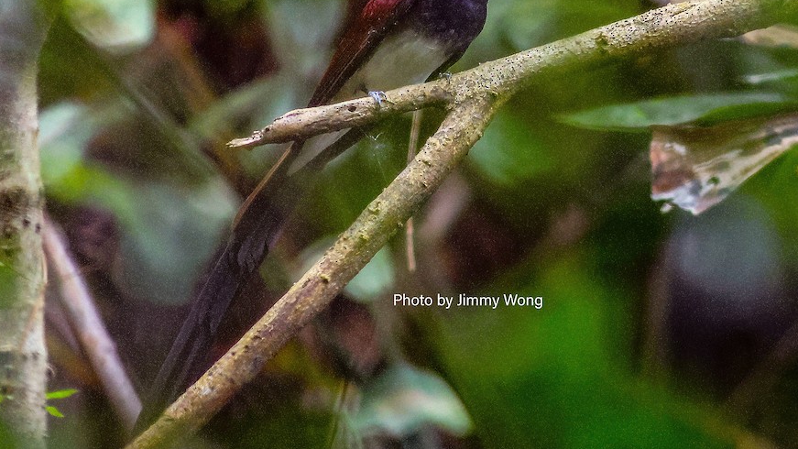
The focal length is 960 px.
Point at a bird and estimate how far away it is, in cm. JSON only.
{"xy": [355, 68], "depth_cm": 38.1}
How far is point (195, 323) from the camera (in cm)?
36.1
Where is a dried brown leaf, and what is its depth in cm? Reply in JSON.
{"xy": [727, 154], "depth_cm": 37.3}
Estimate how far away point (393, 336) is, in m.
0.37
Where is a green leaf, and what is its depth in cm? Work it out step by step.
Position in the image: (671, 110)
Edges: (563, 121), (783, 99)
Size in pixels = sqrt((783 - 563)^2 + (121 - 99)^2) = 221 px
Real size: about 8.6 cm
Depth = focal length * real size / size in pixels = 960 * 8.6 / 221 = 37.4 cm
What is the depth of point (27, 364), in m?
0.35
